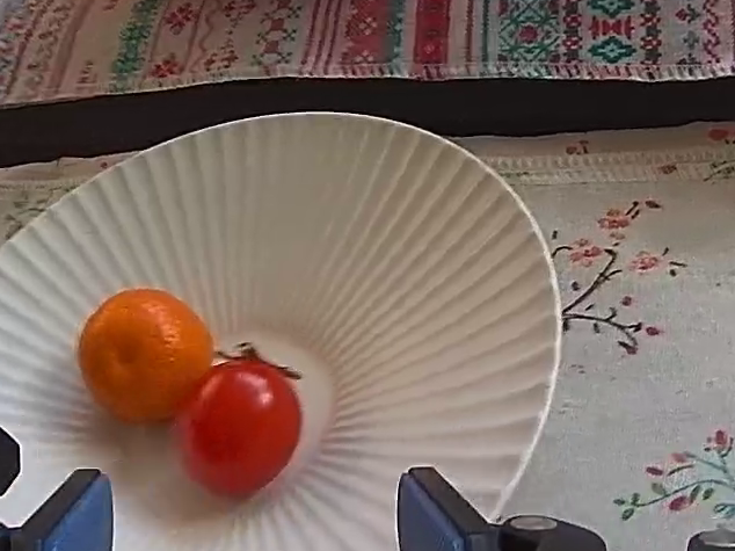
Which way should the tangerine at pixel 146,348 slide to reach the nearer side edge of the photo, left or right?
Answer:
Left.
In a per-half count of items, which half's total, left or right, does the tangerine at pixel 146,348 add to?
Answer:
Left.
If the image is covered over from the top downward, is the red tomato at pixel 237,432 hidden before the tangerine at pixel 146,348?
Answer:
No.
